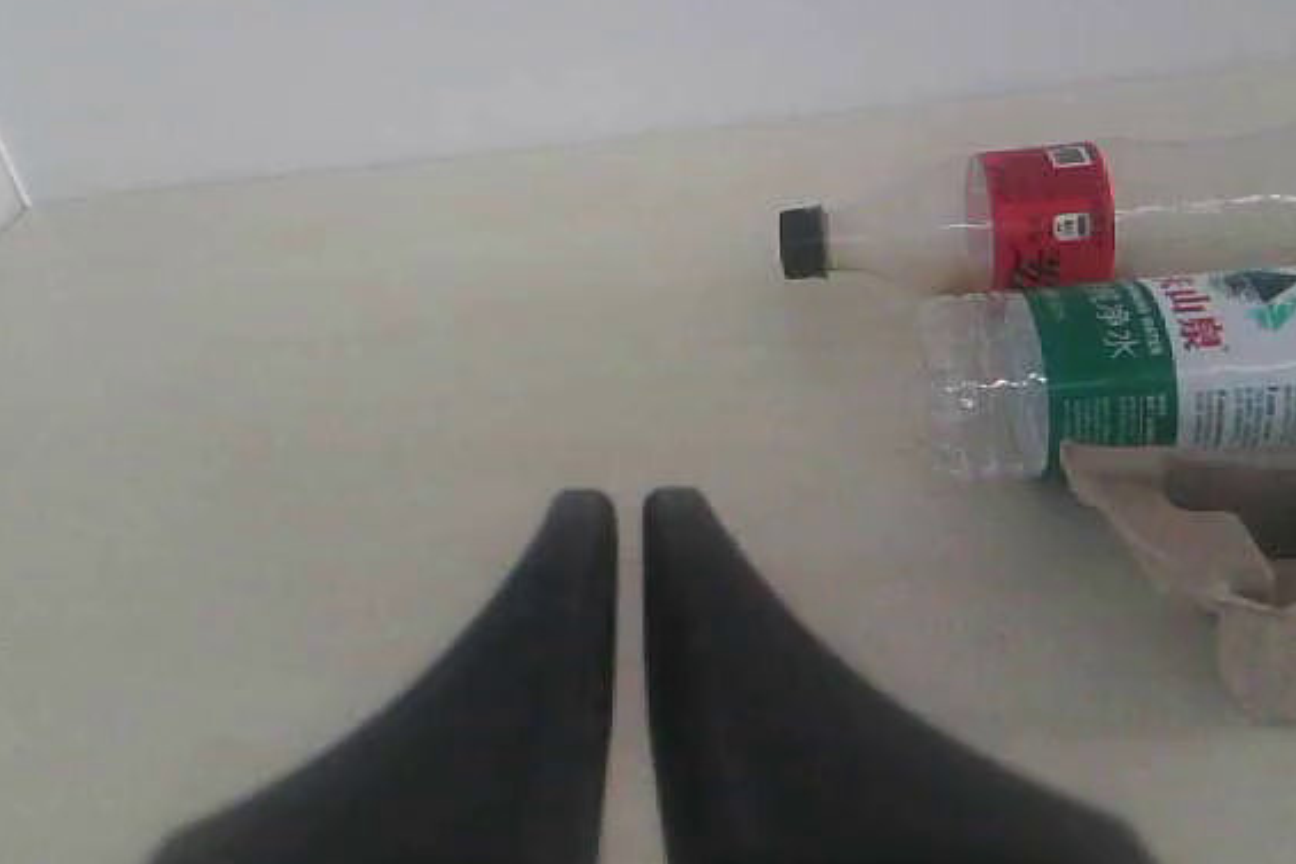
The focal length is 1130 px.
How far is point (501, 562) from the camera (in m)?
0.387
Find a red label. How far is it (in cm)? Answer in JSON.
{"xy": [1054, 216], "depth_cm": 44.4}
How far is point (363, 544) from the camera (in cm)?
40.4
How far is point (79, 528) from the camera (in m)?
0.434
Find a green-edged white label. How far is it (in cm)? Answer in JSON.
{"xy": [1221, 360], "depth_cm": 34.0}
